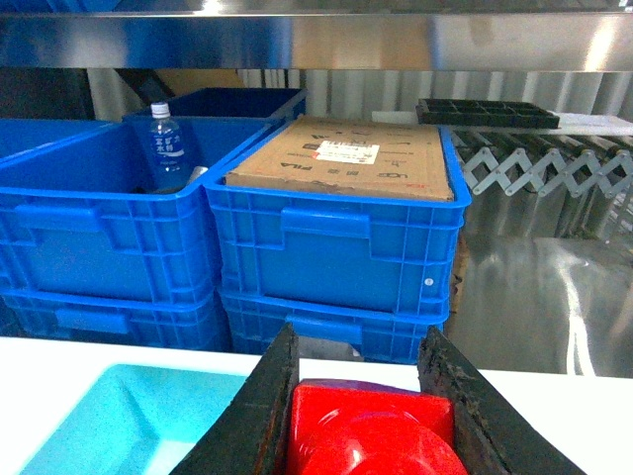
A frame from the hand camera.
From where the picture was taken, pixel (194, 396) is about 375 mm away.
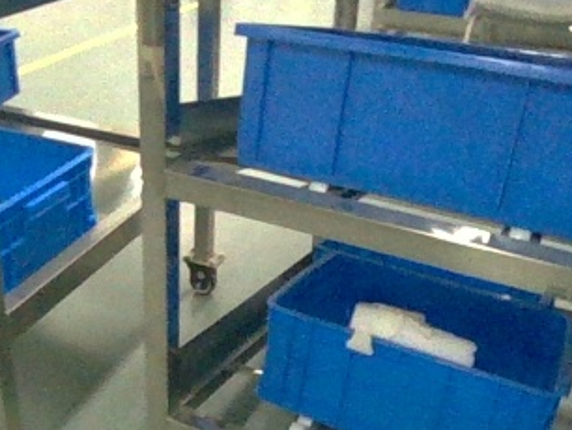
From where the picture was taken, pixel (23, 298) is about 1174 mm away.
